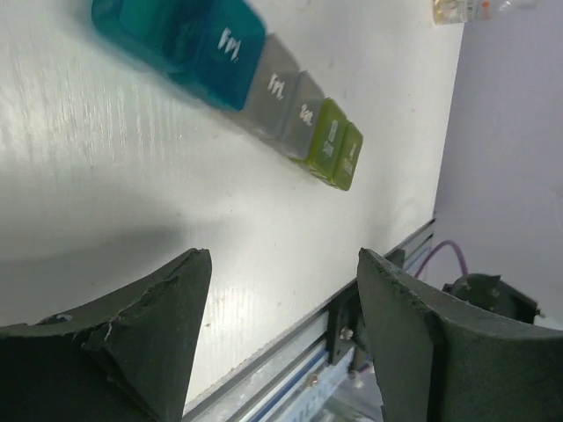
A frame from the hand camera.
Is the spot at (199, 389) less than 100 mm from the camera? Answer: no
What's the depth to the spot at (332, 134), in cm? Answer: Maybe 20.0 cm.
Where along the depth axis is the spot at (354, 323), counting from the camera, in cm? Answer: Approximately 34.4 cm.
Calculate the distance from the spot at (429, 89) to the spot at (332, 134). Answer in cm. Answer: Estimated: 29.9 cm.
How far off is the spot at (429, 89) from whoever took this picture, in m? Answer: Around 0.429 m.
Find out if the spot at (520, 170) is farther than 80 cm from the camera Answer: no
